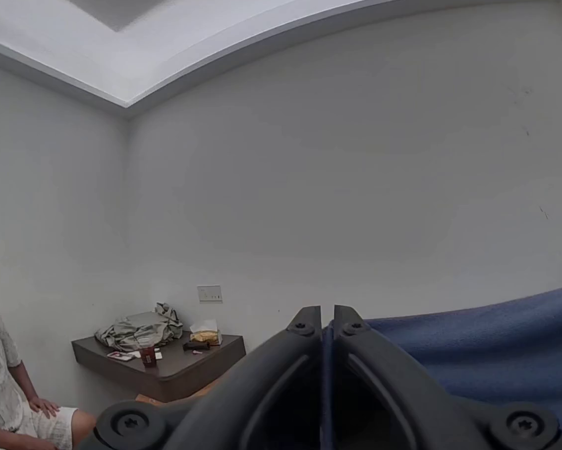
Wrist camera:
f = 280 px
(1) From the camera's point of view, is pixel column 478, row 117 or pixel column 343, row 57 farther away?
Solution: Pixel column 343, row 57.
(2) From the camera's point of view, is pixel column 144, row 277 or pixel column 404, row 106 farther away?
Solution: Pixel column 144, row 277.
(3) From the camera's point of view, is pixel column 246, row 146 or pixel column 130, row 301 farther away?
Solution: Pixel column 130, row 301.
